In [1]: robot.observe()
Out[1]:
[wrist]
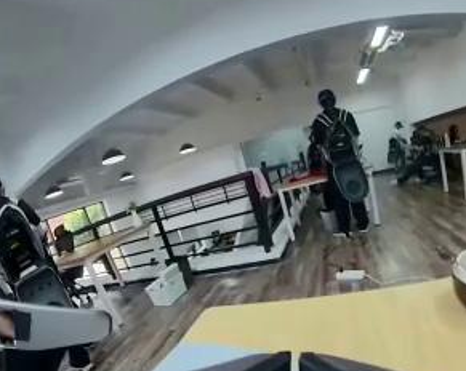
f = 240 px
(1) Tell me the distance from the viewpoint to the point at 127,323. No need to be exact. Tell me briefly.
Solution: Around 2.3 m.
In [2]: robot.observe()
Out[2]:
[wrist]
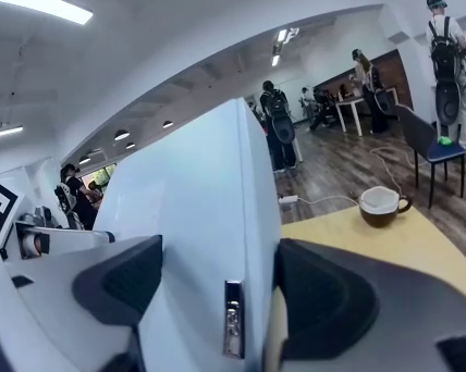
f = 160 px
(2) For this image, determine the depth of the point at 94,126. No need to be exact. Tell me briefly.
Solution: 2.7 m.
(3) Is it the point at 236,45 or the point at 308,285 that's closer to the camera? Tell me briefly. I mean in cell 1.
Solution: Looks like the point at 308,285.
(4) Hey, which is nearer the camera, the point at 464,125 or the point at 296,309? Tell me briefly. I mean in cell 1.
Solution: The point at 296,309.
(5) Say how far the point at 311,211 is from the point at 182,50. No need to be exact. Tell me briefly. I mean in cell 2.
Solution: ~2.9 m
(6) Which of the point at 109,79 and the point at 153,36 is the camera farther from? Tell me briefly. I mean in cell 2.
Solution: That's the point at 109,79.
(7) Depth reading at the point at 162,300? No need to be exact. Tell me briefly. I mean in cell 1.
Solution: Approximately 2.4 m.
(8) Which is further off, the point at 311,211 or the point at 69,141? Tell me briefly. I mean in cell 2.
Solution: The point at 69,141 is farther.
